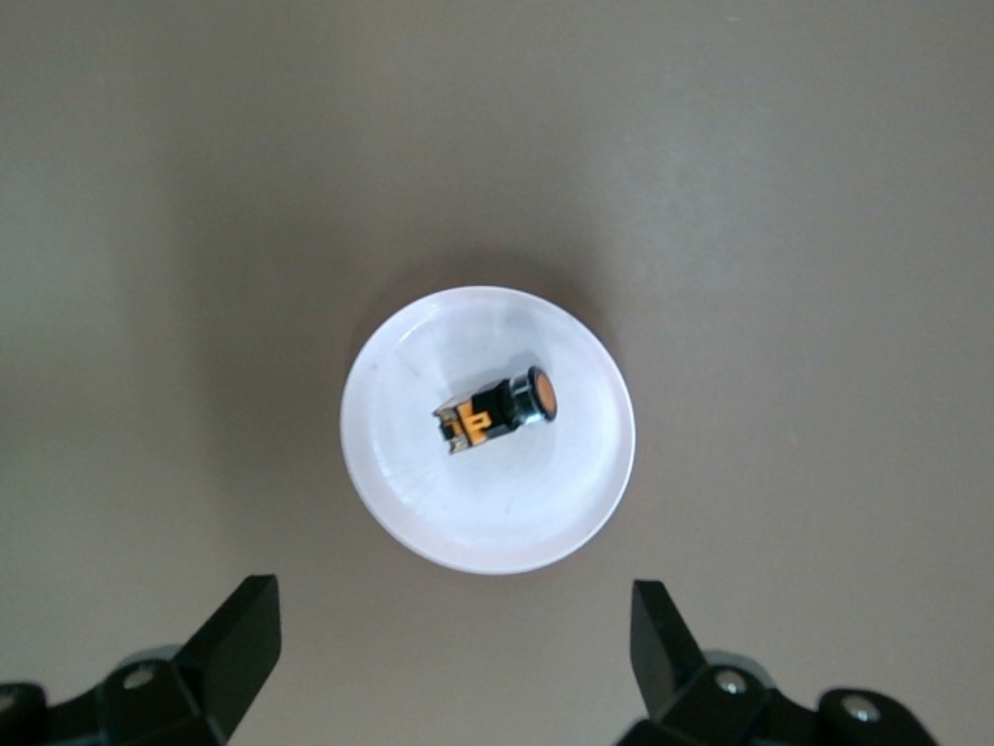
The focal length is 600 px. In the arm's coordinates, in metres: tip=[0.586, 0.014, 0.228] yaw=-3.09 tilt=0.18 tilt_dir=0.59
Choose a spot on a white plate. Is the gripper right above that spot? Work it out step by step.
White plate: pixel (505, 505)
Spot straight below the gripper: (529, 412)
Gap right in the image ≈ -0.020 m
Gap up in the image ≈ -0.074 m
Image right, in the arm's axes = (cos(yaw), sin(yaw)) = (cos(-3.09), sin(-3.09)) = (-0.999, -0.052)
Image up, in the arm's axes = (-sin(yaw), cos(yaw)) = (0.052, -0.999)
Move = gap right × image right + gap up × image up = -0.020 × (-0.999, -0.052) + (-0.074) × (0.052, -0.999) = (0.016, 0.075) m
Target = tip + move = (0.586, 0.014) + (0.016, 0.075) = (0.602, 0.089) m
Distance to move = √(0.016² + 0.075²) = 0.077 m
Lined up (within 0.02 m)? 0.077 ≥ 0.02, so no
